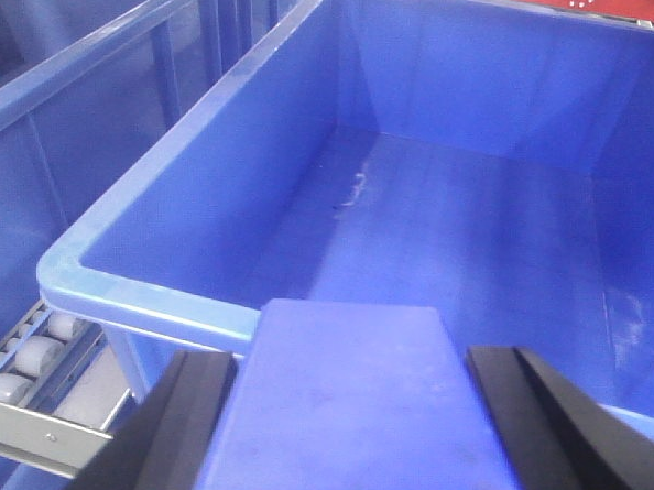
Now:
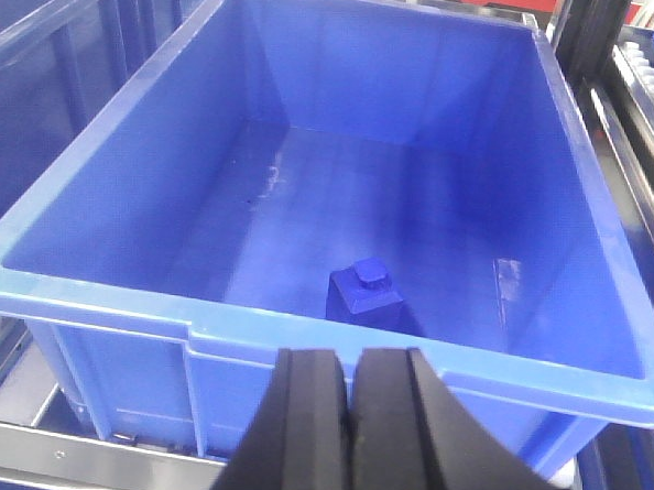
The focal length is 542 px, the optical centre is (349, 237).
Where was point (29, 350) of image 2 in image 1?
[104, 351]
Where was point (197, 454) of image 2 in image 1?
hidden
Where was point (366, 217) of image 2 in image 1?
[458, 233]
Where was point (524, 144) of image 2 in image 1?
[650, 161]
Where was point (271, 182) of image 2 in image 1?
[357, 189]
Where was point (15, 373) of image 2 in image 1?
[90, 373]
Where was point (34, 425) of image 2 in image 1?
[104, 429]
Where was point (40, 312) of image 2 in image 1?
[115, 317]
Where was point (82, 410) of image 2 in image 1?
hidden
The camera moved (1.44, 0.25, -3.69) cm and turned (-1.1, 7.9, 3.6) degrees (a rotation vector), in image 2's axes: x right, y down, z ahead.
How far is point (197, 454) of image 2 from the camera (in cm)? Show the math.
Match in image 1: hidden, so can't triangulate
Estimated depth ≈ 37.7 cm
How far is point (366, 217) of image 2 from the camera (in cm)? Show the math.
Match in image 1: (458, 233)
Lens distortion: small
Corrected for the turn = (458, 233) rotated by (1.1, -7.9, -3.6) degrees = (381, 218)
Disparity in x = 381 - 366 = 15 px
Pixels from centre = 381 - 349 = 32 px
Depth = (focal length * move right - pixels from centre * move ahead) / disparity = (542 * 1.44 - 32 * (-3.69)) / 15 = (780.48 - (-118.08)) / 15 = 898.56 / 15 = 59.9 cm
